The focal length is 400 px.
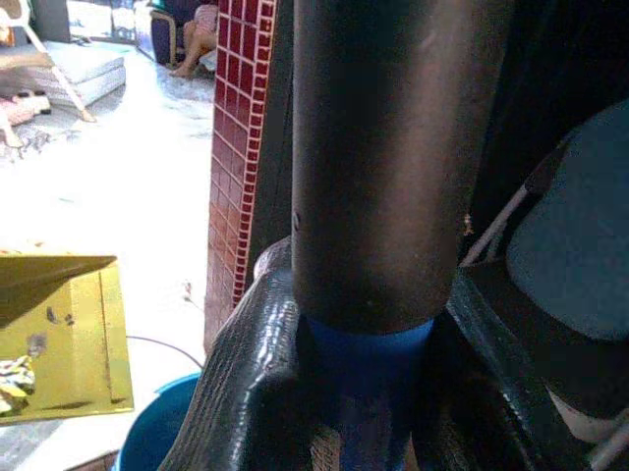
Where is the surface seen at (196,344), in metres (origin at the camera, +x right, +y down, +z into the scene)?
(-0.320, 0.313, 1.076)

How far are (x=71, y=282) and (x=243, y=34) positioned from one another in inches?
20.10

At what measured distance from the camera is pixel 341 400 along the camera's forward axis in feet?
0.22

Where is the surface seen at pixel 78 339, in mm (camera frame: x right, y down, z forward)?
(-389, 181, 656)

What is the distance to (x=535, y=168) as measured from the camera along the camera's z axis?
90.5cm

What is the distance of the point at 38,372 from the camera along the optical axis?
60.8 centimetres

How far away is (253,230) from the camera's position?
27.93 inches

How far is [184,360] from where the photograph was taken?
1.03 metres

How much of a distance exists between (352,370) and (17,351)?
0.74 meters

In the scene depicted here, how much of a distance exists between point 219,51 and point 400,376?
70.7 centimetres

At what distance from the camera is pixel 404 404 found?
0.07 meters

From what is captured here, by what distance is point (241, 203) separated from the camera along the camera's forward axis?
26.60 inches

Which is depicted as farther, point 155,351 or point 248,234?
point 155,351

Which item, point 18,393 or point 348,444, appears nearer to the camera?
point 348,444

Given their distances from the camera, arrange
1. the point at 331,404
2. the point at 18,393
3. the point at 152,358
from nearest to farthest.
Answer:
the point at 331,404
the point at 18,393
the point at 152,358

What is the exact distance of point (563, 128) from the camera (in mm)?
889

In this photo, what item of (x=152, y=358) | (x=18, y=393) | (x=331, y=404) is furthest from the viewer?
(x=152, y=358)

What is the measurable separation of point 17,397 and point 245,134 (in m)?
0.50

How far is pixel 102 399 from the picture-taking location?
2.024 ft

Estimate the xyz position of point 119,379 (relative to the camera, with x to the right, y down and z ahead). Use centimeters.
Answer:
(-31.4, 24.2, 64.1)

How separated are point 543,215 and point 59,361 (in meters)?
0.94

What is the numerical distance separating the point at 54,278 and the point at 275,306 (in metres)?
0.77

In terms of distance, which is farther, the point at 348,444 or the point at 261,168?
the point at 261,168
